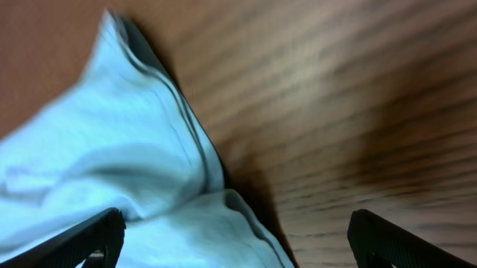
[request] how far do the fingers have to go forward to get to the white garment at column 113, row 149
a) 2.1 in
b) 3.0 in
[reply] b)
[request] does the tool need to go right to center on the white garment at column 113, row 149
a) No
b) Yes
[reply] a)
